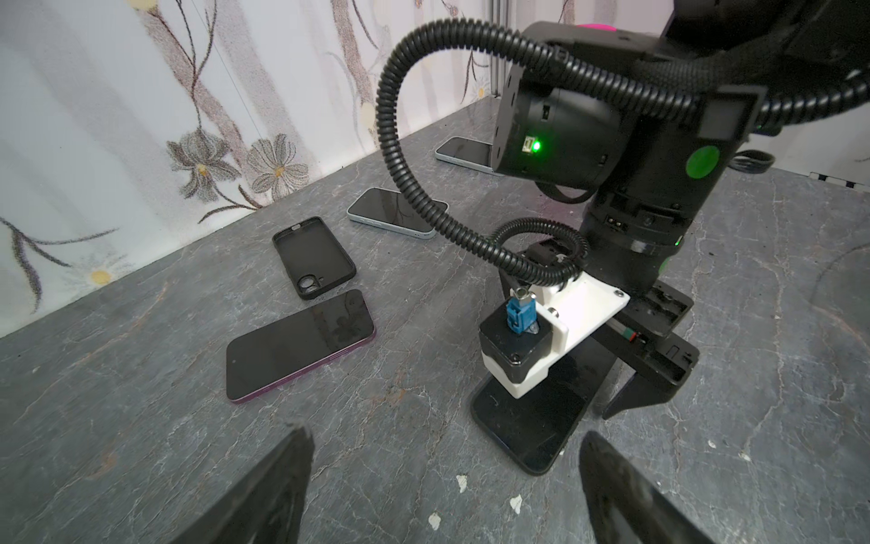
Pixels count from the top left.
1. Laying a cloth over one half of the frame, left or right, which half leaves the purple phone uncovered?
Right
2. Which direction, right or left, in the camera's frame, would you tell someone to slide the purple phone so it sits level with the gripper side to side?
Right
